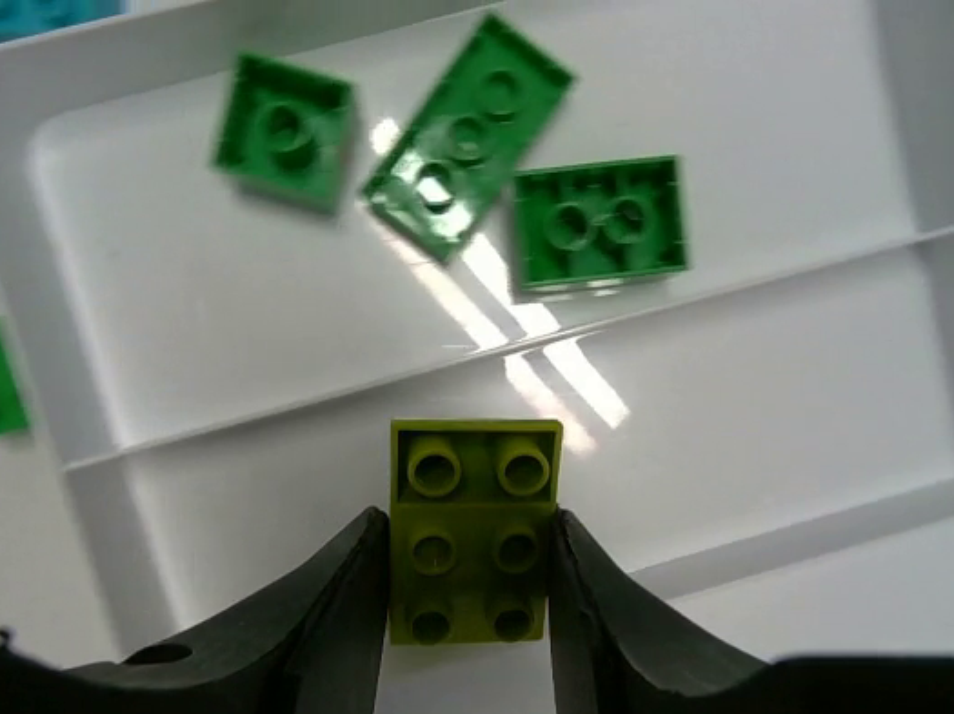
Query: How long is the stray green brick near (433, 189), as best you can tell, in cm? Spell it out.
Result: Six centimetres.
Query: What size is the small green brick near (595, 222) along its longest edge, in cm? Spell it out.
Result: Five centimetres.
Query: How wide is the stray green brick near (433, 189) from the gripper's point of view, in cm? Spell it out.
Result: Three centimetres.
Query: For a two-finger grasp, how wide is the small green brick near (595, 222), in cm? Spell it out.
Result: Three centimetres.
